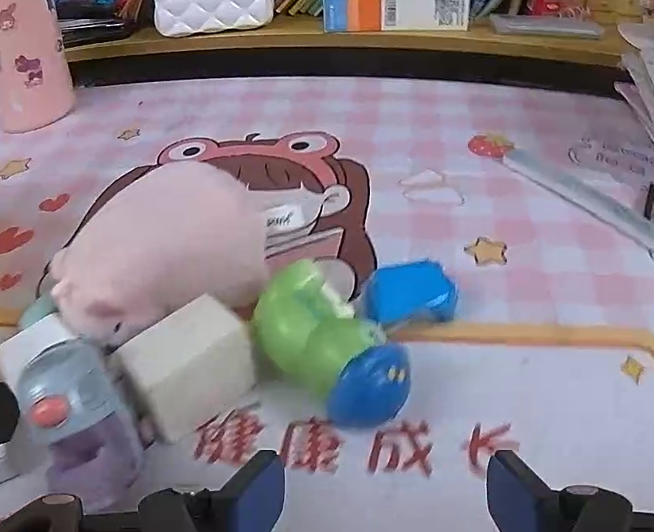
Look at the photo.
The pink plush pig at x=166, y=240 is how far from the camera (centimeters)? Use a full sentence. The range from the camera to the pink plush pig at x=166, y=240 is 27.6 cm.
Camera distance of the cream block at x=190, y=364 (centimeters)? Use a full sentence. From where the picture was taken, the cream block at x=190, y=364 is about 24.2 cm away.
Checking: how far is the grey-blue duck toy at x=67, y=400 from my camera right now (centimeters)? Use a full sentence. The distance from the camera to the grey-blue duck toy at x=67, y=400 comes out to 20.5 cm.
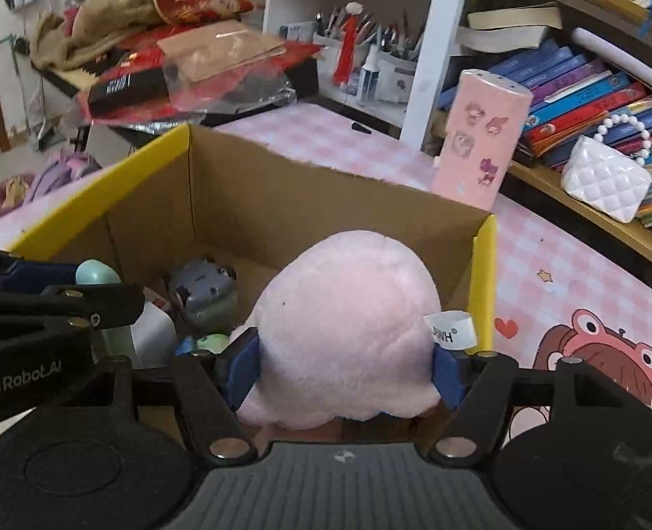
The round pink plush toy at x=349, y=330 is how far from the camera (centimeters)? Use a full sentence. The range from the camera to the round pink plush toy at x=349, y=330 is 12.2 cm.
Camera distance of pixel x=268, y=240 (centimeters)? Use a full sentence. From where the picture was taken, pixel x=268, y=240 is about 32.4 cm away.
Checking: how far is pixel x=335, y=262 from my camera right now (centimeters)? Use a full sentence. The distance from the camera to pixel x=335, y=262 comes out to 13.5 cm.
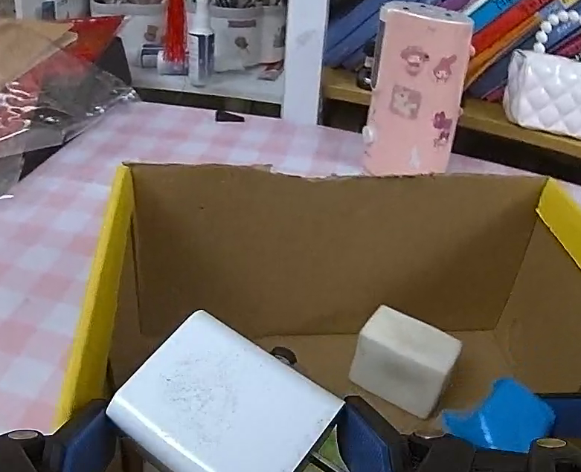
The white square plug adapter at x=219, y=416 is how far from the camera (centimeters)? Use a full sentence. The range from the camera to the white square plug adapter at x=219, y=416 is 13.4 cm.
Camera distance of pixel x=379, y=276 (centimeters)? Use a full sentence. From where the picture was taken, pixel x=379, y=276 is about 32.7 cm away.
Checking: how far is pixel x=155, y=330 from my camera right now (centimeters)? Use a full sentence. The distance from the camera to pixel x=155, y=330 comes out to 32.6 cm.
